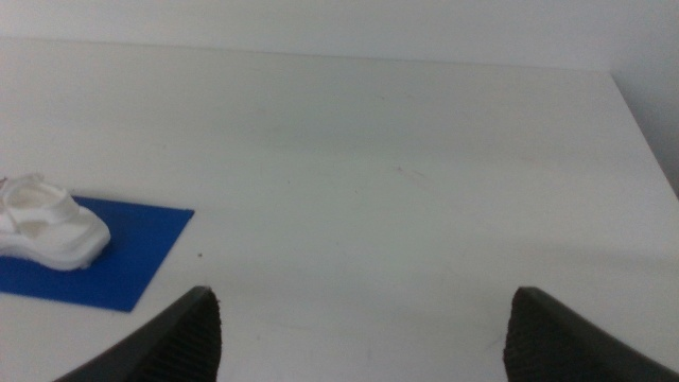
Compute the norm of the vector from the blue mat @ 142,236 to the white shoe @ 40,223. Around 6.8 cm, point to point.
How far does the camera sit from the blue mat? Around 37.1 cm.
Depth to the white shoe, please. The depth is 33.3 cm.
